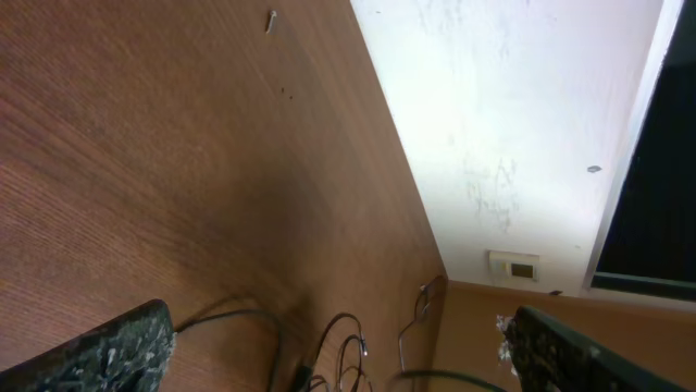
[request] Distance, point <49, 252> to point <567, 343>?
a. 158 millimeters
b. 254 millimeters
c. 409 millimeters
d. 658 millimeters
[reply] b
[request] Estimate the distance between the camera and point <567, 343>.
a. 74 millimeters
b. 140 millimeters
[reply] a
[request] So how far away from us is point <457, 292> in this picture?
a. 5058 millimeters
b. 2409 millimeters
c. 546 millimeters
d. 1147 millimeters
[reply] d
[request] how far behind point <232, 146>, depth-wise, is point <473, 235>?
a. 928 millimeters
b. 587 millimeters
[reply] b
